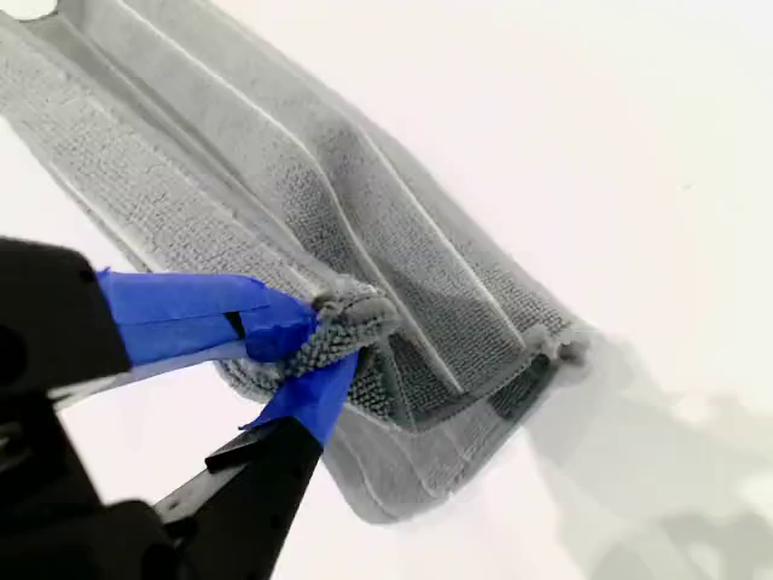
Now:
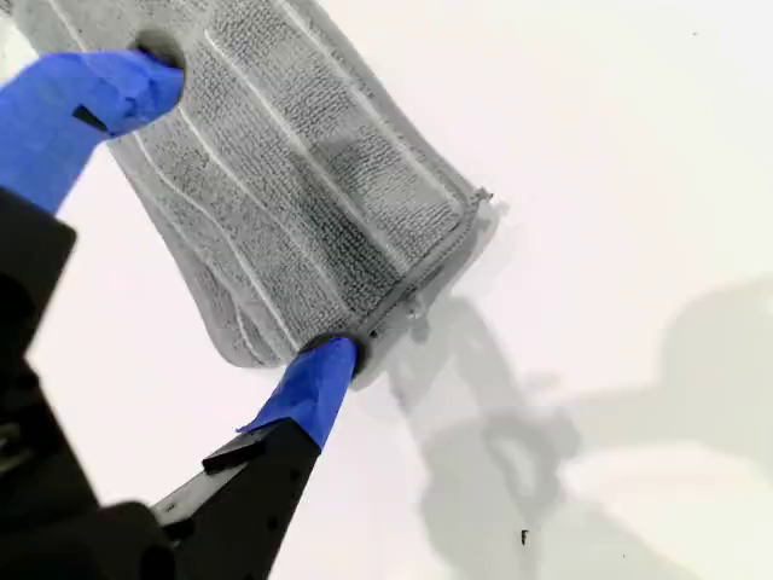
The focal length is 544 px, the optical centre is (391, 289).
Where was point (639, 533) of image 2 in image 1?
out of view
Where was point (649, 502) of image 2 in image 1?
out of view
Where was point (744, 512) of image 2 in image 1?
out of view
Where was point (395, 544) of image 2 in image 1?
out of view
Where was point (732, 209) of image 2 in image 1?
out of view
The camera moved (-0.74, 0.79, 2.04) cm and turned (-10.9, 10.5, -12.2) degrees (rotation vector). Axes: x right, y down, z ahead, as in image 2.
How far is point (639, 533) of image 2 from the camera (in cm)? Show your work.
Match in image 1: out of view, so can't triangulate
Estimated depth ≈ 15.9 cm
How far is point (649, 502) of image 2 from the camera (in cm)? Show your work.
Match in image 1: out of view, so can't triangulate
Estimated depth ≈ 15.6 cm
